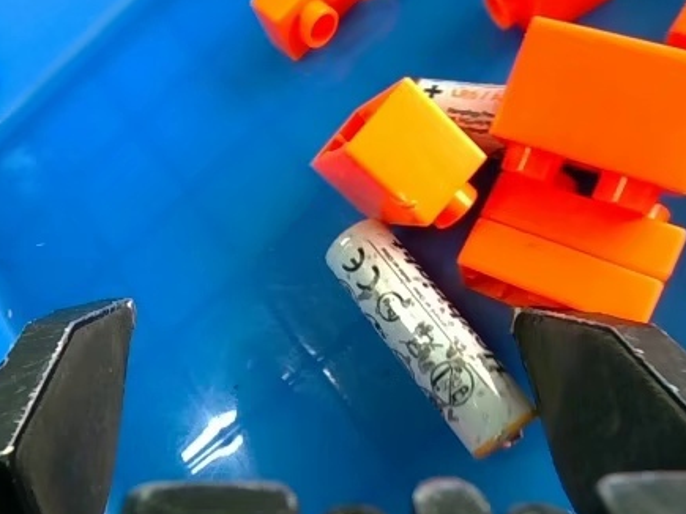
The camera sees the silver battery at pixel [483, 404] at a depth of 114 millimetres.
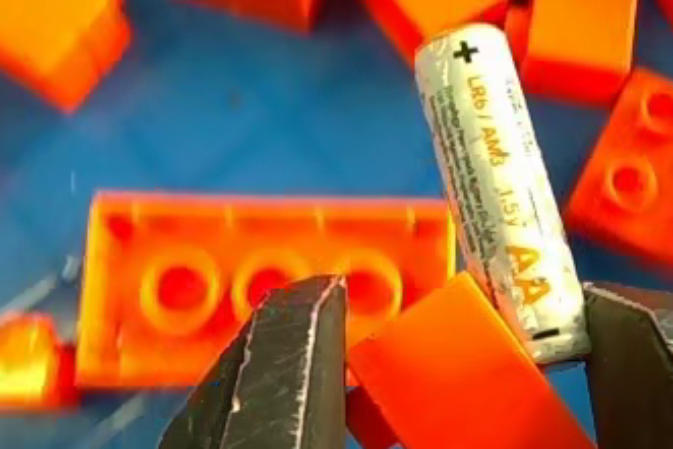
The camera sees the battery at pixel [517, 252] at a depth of 106 millimetres.
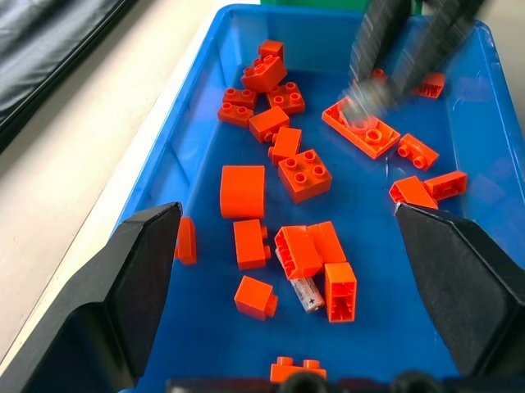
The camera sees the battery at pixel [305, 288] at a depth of 187 millimetres.
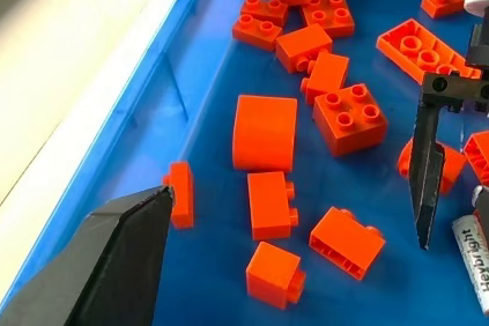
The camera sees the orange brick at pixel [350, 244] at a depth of 192 millimetres.
